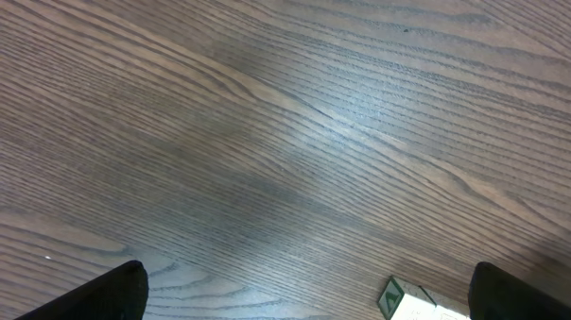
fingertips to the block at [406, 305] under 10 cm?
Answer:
No
